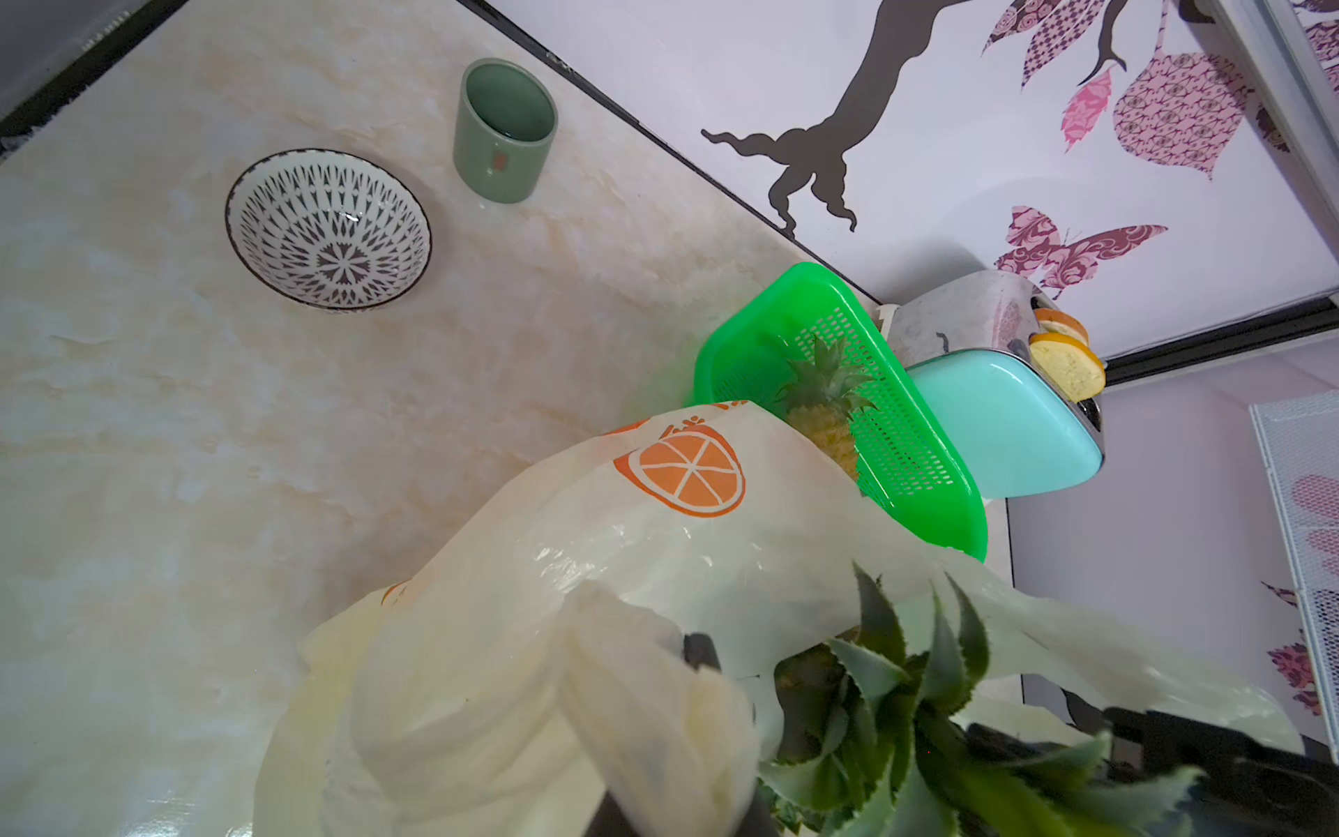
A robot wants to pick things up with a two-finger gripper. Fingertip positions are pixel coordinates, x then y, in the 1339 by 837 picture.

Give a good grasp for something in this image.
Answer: [[451, 101], [554, 154]]

